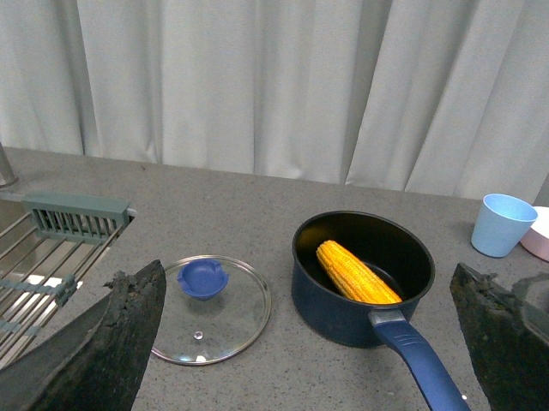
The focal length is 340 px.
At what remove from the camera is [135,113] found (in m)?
0.700

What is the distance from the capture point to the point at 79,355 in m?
0.063

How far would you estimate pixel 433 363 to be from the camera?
0.278 meters

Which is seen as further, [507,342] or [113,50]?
[113,50]

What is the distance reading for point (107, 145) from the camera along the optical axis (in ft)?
2.462

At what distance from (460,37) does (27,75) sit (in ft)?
2.639

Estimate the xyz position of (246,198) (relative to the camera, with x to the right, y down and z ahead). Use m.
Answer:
(-0.052, -0.024, 0.659)

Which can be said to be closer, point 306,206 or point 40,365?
point 40,365

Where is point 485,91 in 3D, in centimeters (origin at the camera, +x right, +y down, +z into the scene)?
(36.3, -20.5, 58.0)

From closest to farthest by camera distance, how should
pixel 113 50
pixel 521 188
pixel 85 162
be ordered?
pixel 113 50 < pixel 521 188 < pixel 85 162

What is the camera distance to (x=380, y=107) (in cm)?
61.2

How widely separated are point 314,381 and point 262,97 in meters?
0.503

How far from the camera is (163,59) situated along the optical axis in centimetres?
63.2

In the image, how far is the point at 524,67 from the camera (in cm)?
56.8

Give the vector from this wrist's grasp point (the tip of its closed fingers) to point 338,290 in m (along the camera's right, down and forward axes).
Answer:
(0.073, 0.085, 0.340)

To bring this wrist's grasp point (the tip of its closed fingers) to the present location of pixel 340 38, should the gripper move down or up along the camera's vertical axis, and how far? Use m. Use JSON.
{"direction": "up", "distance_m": 0.303}

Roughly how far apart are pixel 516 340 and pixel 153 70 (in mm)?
718

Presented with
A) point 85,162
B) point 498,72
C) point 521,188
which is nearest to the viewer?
point 498,72

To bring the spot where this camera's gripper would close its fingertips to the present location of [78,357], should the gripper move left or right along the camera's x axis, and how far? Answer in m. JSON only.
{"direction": "left", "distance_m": 0.047}

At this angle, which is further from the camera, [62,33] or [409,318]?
[62,33]

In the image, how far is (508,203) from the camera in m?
0.553

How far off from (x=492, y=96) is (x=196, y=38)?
0.539m

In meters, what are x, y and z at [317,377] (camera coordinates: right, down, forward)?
(0.047, 0.177, 0.362)

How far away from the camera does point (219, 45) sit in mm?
598

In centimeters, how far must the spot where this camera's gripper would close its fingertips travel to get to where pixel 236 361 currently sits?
31.2

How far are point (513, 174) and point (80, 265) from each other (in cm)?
81.4

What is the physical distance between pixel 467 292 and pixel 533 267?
582 millimetres
